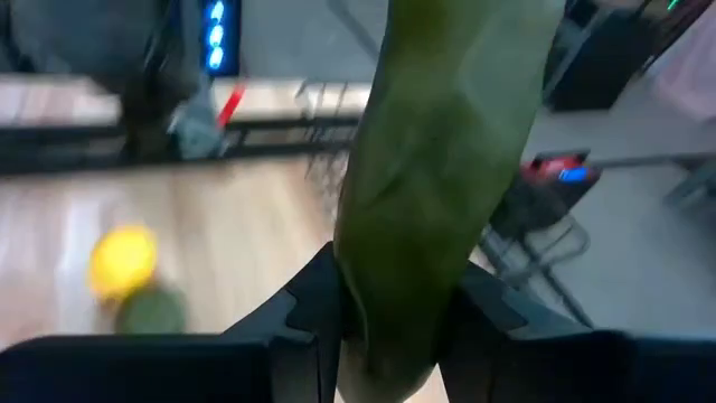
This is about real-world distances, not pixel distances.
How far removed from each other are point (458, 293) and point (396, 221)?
20 millimetres

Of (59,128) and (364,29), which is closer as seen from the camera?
(59,128)

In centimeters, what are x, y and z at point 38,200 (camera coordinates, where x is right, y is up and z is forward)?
(-31.9, -0.2, 36.4)

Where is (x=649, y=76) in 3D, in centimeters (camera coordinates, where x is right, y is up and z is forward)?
(302.0, 125.8, 370.6)

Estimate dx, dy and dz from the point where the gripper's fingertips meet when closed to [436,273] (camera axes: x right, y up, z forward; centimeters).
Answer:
(0.6, 0.3, -3.3)

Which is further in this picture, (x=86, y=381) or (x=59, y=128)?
(x=59, y=128)

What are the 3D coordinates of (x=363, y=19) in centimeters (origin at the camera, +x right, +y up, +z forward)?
(6.6, 154.3, 312.4)

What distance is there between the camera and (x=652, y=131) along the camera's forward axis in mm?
3155

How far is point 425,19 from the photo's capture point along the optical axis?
0.211 ft

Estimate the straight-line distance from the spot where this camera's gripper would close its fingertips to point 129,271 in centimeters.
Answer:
28.3

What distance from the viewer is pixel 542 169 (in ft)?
4.897

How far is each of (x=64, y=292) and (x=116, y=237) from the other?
0.223 feet

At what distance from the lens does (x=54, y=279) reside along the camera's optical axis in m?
0.318

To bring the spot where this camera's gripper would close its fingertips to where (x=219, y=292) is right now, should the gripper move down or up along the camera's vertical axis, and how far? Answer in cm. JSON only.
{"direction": "down", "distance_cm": 7.1}

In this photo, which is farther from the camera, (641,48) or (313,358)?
(641,48)

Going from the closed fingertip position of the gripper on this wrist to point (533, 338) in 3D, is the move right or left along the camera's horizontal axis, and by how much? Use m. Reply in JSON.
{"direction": "right", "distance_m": 0.017}

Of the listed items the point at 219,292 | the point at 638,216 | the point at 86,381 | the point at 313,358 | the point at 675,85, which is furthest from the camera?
the point at 675,85

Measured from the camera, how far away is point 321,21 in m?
2.839

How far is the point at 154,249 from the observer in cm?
36.2

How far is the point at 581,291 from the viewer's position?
163.0 centimetres

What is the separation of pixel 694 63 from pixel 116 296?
4.765 meters

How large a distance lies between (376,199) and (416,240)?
11mm

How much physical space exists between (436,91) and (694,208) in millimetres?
3254

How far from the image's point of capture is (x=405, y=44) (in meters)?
0.067

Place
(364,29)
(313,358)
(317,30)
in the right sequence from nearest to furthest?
(313,358) → (317,30) → (364,29)

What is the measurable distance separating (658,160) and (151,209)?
3.548 meters

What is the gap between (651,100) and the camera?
372.9 centimetres
